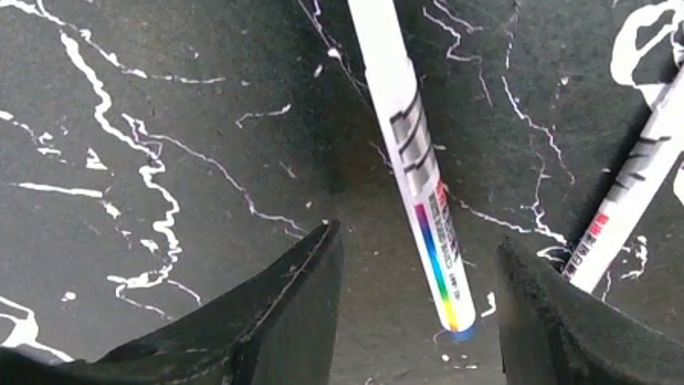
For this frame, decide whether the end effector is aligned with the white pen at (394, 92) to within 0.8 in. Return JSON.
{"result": false}
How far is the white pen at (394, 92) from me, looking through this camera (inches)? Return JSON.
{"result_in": 4.9}
